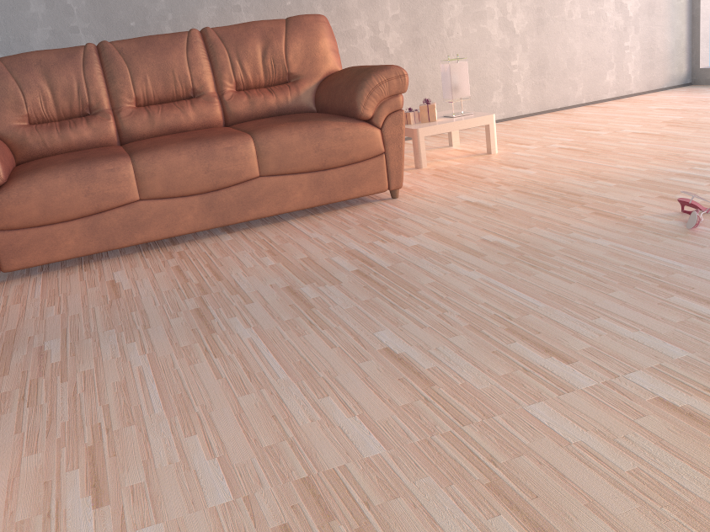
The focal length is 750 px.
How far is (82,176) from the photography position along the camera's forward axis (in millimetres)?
3192

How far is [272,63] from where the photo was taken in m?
4.08

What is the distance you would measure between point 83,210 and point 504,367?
2119 mm

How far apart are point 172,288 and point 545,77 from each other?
409 cm

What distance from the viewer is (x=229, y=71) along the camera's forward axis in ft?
13.1

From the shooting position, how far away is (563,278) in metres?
2.41

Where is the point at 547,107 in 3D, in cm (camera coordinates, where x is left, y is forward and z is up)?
(-153, 599, 126)

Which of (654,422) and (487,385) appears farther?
(487,385)

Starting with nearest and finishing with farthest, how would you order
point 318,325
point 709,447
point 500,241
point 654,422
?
1. point 709,447
2. point 654,422
3. point 318,325
4. point 500,241

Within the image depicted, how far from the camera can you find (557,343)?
1.96 m

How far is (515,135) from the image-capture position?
514 cm

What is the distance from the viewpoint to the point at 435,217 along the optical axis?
3.34 m

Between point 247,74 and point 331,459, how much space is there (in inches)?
115

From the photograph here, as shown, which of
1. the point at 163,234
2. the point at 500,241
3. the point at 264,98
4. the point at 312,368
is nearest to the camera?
the point at 312,368

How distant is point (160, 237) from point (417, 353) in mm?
1773

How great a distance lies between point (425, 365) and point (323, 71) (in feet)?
8.69

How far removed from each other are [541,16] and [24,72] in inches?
151

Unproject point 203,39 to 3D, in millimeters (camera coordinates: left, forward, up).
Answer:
(828, 4047, 1235)

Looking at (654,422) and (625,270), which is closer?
(654,422)

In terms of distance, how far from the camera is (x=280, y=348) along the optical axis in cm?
215

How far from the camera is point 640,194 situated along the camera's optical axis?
128 inches

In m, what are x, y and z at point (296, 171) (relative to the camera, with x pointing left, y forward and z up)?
(0.28, 3.54, 0.45)

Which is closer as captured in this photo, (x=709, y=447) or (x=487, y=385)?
(x=709, y=447)
